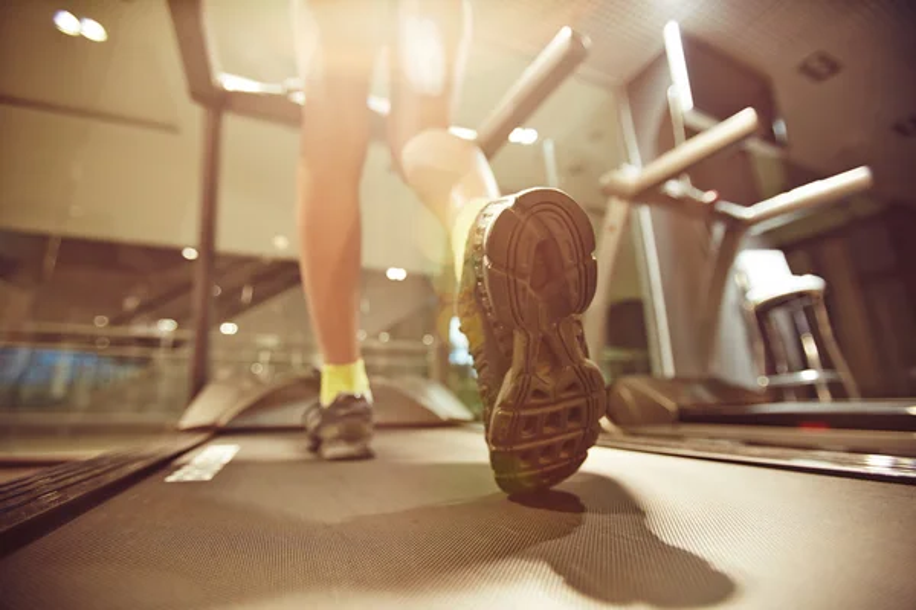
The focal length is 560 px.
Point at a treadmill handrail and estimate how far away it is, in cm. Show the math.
Position in the image: (680, 157)
Opposite edges: (605, 194), (757, 119)
Span in pixels = √((757 - 605)² + (194 - 119)²) = 169 px
Real span ≈ 52.2 cm
Distance from the camera = focal length · real span / span in pixels = 560 · 52.2 / 169 = 173.0 cm
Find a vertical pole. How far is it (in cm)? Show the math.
Position in the image: (205, 250)
Opposite edges: (193, 397), (220, 98)
Span in pixels = √((220 - 193)² + (397 - 98)²) = 300 px
Real span ≈ 102.2 cm
Distance from the camera = focal length · real span / span in pixels = 560 · 102.2 / 300 = 190.8 cm
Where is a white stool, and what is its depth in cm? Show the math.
Position in the image: (799, 304)
Opposite edges: (753, 250), (829, 400)
Span in pixels = √((829 - 753)² + (400 - 250)²) = 168 px
Real span ≈ 81.4 cm
Distance from the camera = focal length · real span / span in pixels = 560 · 81.4 / 168 = 271.3 cm
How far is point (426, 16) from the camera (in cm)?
106.5
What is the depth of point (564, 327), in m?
0.785
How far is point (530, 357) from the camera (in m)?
0.755
